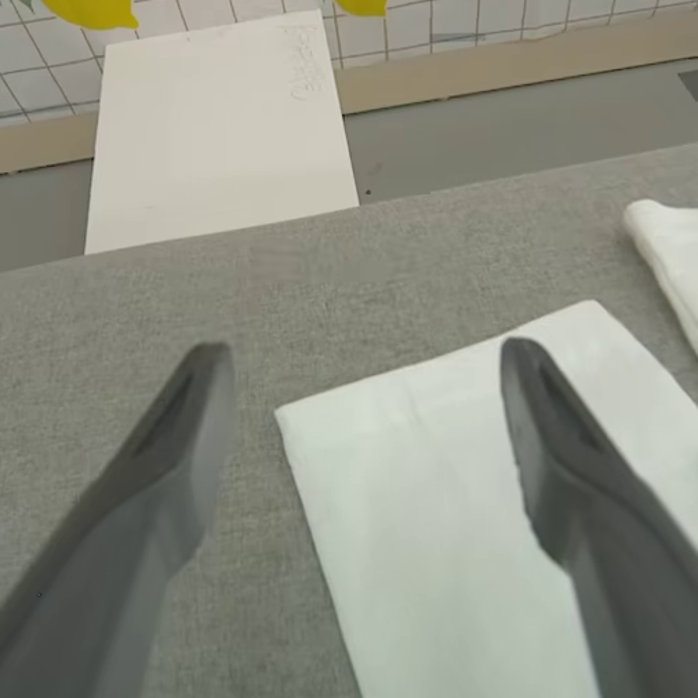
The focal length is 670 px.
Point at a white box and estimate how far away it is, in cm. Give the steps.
Location: (218, 133)
Edge pixels: (94, 150), (340, 108)
Size in the image = √((340 - 94)² + (150 - 108)²) = 250 px
Actual size ≈ 21.9 cm
Depth = focal length · actual size / size in the image = 670 · 21.9 / 250 = 58.7 cm
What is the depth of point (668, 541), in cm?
7.0
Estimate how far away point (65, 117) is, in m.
0.728
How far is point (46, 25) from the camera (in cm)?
63.8
